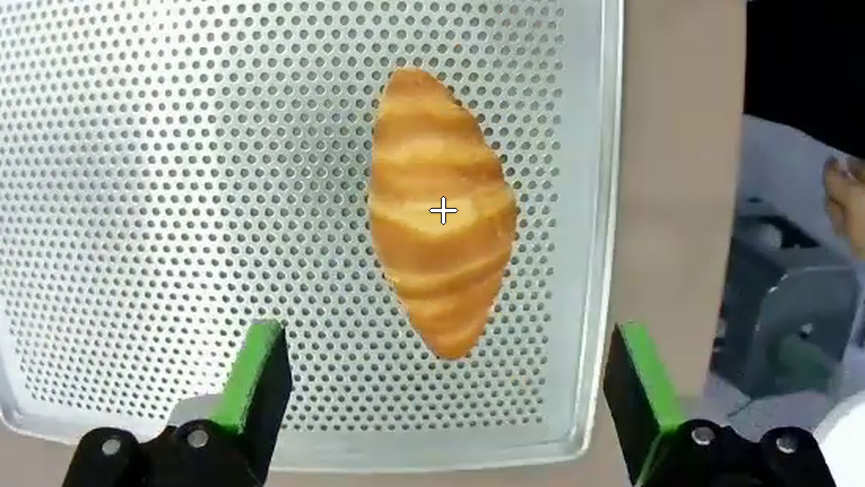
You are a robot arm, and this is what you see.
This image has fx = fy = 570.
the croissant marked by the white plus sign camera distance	0.25 meters
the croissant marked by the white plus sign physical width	0.07 meters
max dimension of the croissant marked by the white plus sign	0.13 meters
